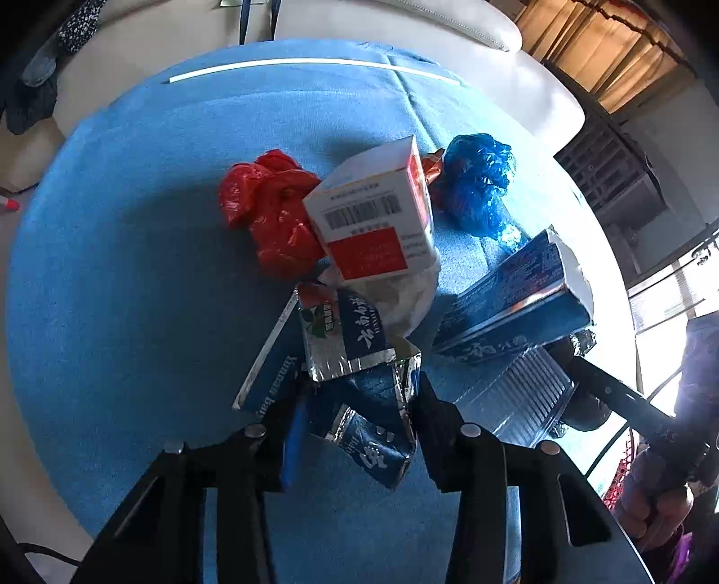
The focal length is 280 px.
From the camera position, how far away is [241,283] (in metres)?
0.148

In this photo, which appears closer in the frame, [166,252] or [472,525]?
[472,525]

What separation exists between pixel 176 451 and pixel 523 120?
896 mm

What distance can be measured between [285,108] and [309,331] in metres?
0.246

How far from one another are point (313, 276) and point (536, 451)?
14.2cm

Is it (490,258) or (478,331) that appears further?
(490,258)

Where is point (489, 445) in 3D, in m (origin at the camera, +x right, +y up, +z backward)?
(0.038, -0.040, -0.066)

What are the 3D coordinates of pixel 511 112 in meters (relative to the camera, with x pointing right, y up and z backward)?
(0.414, 0.528, -0.519)

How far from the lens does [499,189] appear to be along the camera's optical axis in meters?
0.202

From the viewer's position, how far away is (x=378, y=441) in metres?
0.096

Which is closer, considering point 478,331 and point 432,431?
point 432,431

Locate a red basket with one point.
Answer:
(622, 476)

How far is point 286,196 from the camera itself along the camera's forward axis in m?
0.131

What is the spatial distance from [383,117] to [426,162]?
0.120 meters

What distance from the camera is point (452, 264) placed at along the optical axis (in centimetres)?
19.9

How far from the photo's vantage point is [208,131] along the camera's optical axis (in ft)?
0.601

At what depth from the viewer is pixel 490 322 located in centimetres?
12.7

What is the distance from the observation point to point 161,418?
0.352ft

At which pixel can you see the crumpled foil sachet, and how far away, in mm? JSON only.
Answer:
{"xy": [372, 404], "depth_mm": 97}
